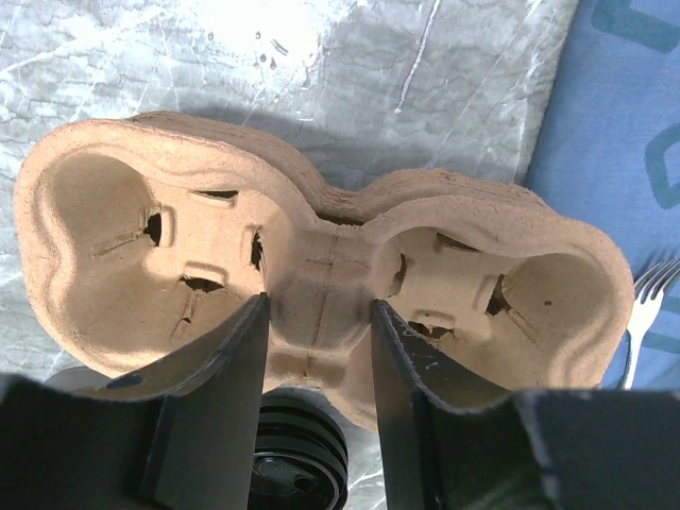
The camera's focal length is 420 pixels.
The estimated depth of point 439,257 from the camera is 177mm.
The range from the camera to point 465,352 is 193mm.
Going straight from point 532,479 to point 439,257 covers 148mm.
